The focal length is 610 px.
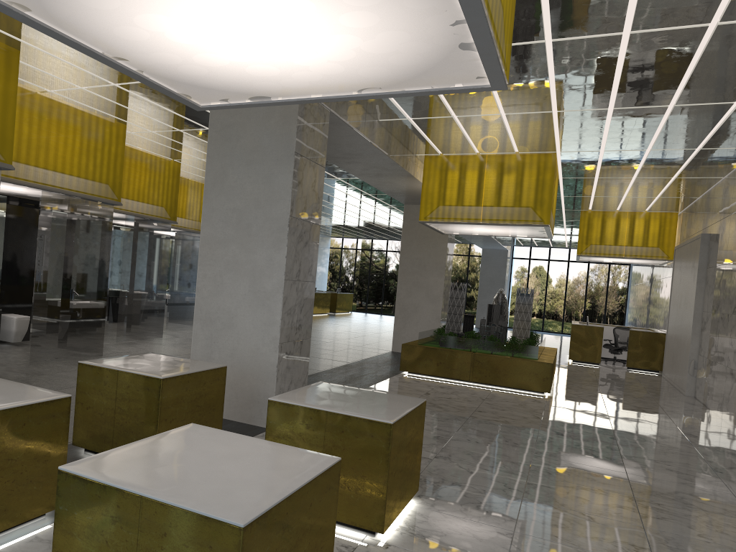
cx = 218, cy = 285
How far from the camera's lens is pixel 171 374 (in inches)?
284

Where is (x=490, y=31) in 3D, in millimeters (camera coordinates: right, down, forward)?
(1787, -1666, 4023)

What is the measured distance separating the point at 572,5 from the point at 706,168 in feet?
36.0

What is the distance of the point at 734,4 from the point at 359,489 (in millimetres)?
6899

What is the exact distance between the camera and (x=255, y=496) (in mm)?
3513

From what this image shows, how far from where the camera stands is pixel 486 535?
616 centimetres

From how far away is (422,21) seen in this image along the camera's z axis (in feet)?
13.1

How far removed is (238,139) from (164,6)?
19.8 ft

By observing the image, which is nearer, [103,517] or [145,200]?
[103,517]

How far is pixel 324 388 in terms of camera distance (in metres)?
7.16

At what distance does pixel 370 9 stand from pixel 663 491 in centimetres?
783

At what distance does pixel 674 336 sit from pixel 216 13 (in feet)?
72.1

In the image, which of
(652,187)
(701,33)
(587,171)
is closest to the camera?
(701,33)

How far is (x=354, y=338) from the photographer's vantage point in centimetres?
2636

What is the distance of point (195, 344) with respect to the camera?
34.1 feet

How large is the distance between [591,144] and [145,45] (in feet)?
41.0

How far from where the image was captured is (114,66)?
5.36 metres

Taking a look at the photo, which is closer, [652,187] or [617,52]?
[617,52]

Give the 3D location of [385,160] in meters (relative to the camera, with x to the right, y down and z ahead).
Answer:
(3.98, -2.97, 14.62)

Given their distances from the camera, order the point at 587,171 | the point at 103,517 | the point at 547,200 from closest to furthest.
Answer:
the point at 103,517 < the point at 547,200 < the point at 587,171

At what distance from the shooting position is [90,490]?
3.60 meters

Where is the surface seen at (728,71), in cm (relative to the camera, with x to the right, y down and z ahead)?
(737, -309, 886)

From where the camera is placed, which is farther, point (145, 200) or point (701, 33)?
point (145, 200)
